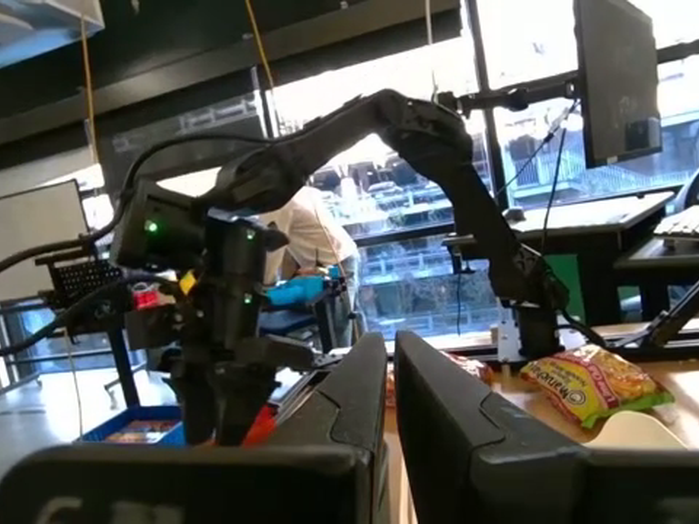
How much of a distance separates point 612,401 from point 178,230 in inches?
18.87

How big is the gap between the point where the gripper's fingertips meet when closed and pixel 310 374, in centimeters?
71.5

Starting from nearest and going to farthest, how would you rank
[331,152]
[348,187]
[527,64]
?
1. [331,152]
2. [527,64]
3. [348,187]

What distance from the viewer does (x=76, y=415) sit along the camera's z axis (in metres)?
3.311

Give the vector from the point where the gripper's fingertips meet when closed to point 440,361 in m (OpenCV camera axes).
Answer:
(0.009, -0.002, -0.022)

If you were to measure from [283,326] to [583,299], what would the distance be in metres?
1.690

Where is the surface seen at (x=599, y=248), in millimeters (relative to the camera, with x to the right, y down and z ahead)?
(541, -30, 1028)

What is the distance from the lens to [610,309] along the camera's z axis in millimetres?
1036

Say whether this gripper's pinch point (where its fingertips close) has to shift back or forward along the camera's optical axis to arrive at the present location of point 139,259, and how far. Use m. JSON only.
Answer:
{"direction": "forward", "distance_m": 0.280}

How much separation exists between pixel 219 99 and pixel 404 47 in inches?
52.74

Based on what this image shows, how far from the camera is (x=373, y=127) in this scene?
517mm

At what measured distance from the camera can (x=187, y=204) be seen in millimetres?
414

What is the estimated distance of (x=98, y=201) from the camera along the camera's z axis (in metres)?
3.689

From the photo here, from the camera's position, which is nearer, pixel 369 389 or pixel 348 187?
pixel 369 389

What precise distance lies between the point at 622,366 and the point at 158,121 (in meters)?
3.625

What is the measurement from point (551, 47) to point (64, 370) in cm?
440.9

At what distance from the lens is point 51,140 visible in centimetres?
367.9

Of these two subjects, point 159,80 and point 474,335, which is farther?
point 159,80

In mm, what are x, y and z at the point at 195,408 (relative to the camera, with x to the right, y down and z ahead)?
(-134, 128, 406)

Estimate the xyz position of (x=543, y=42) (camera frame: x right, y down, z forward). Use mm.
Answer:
(1149, -1298, 2805)

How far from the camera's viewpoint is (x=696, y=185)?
81.45 inches

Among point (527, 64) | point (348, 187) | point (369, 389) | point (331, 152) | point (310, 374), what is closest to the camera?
point (369, 389)

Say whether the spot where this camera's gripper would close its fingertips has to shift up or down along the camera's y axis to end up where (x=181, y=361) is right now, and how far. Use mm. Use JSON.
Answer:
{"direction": "down", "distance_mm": 68}

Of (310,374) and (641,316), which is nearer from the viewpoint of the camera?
(310,374)

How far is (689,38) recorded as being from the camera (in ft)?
9.147

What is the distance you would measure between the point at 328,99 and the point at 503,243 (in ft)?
9.064

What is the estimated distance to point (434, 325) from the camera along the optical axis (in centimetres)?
334.2
